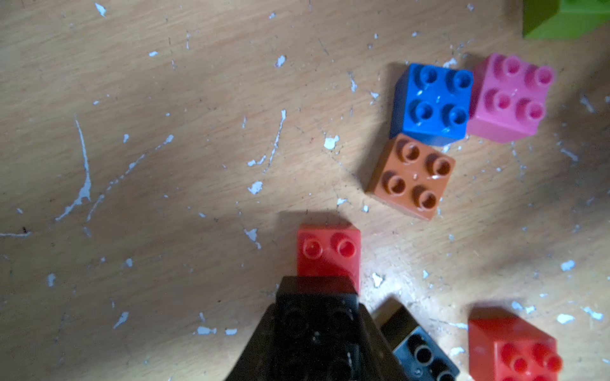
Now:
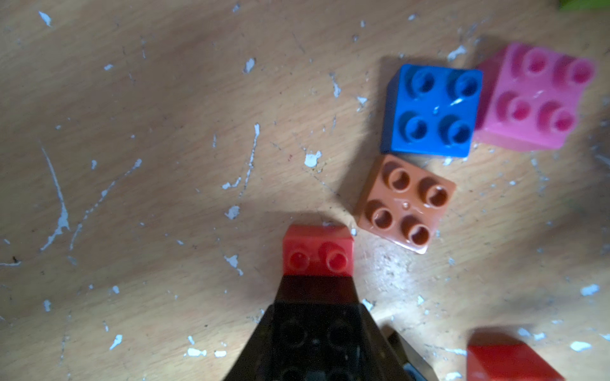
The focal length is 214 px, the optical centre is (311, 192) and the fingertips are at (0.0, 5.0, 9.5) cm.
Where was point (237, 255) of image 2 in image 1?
[256, 228]
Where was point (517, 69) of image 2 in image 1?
[498, 71]
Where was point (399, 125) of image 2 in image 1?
[409, 109]
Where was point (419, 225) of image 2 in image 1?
[428, 191]
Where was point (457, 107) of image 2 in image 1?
[455, 97]
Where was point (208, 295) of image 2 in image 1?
[224, 269]
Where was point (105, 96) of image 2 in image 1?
[146, 77]
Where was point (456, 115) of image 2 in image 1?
[454, 103]
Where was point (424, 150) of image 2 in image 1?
[430, 131]
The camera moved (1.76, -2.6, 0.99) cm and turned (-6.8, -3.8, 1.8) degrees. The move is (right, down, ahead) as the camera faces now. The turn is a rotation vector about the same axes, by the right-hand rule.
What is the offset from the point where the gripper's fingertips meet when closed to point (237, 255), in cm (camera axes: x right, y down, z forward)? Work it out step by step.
In image 1: (256, 228)
Lens distortion: small
Corrected for the turn = (256, 228) rotated by (6.8, 3.8, -1.8) degrees = (272, 203)
Shift in y = 203 - 255 = -52 px
Pixels from centre = 203 - 192 = 11 px
Depth = (focal length × move down - pixels from centre × move ahead) / shift = (214 × (-2.6) - 11 × 0.99) / (-52) = (-556.4 - 10.89) / (-52) = -567.29 / (-52) = 10.9 cm
Right of the camera ≈ -3.8 cm
Down from the camera ≈ 3.0 cm
From the fingertips = (right, down, depth) - fingertips = (-3.8, 3.0, 10.9) - (0.0, 5.0, 9.5) = (-3.8, -2.0, 1.4) cm
Between the fingers? no
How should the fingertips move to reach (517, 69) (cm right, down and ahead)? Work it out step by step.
In image 1: (498, 71)
Lens distortion: small
Corrected for the turn = (498, 71) rotated by (6.8, 3.8, -1.8) degrees = (538, 18)
Shift in y = 18 - 69 = -51 px
Pixels from centre = 18 - 192 = -174 px
Depth = (focal length × move down - pixels from centre × move ahead) / shift = (214 × (-2.6) - (-174) × 0.99) / (-51) = (-556.4 - (-172.26)) / (-51) = -384.14 / (-51) = 7.5 cm
Right of the camera ≈ 7.2 cm
Down from the camera ≈ -4.1 cm
From the fingertips = (right, down, depth) - fingertips = (7.2, -4.1, 7.5) - (0.0, 5.0, 9.5) = (7.2, -9.1, -2.0) cm
Between the fingers? no
